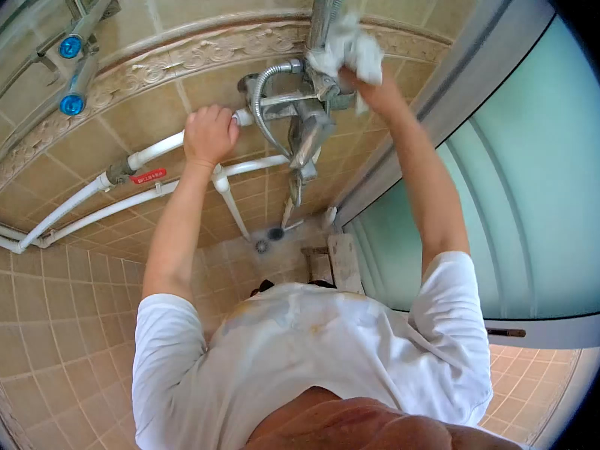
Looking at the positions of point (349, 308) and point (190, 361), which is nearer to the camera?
point (190, 361)

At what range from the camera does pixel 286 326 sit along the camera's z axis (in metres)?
0.272

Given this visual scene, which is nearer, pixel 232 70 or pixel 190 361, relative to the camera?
pixel 190 361

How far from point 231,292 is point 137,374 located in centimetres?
117.4

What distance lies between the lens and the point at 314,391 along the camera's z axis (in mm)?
166

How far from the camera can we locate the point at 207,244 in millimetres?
1276

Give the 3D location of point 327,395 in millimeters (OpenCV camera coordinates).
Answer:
(29, 149, 161)

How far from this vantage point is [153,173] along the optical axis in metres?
0.346

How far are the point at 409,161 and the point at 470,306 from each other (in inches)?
8.38

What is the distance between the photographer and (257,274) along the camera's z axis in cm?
135.8

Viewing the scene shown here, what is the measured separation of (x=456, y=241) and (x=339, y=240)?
765 millimetres

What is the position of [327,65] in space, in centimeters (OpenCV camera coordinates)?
(4.2, -20.8, 24.6)

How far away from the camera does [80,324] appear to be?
0.524 meters

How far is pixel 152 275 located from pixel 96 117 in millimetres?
286

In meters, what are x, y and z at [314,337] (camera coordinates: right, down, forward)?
(0.020, 0.133, 0.250)

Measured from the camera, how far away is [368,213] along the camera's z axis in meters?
1.048

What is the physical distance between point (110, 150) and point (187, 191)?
0.220m

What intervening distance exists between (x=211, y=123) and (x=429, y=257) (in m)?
0.410

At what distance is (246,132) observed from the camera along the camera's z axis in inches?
20.20

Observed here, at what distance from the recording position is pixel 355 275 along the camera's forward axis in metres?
1.020
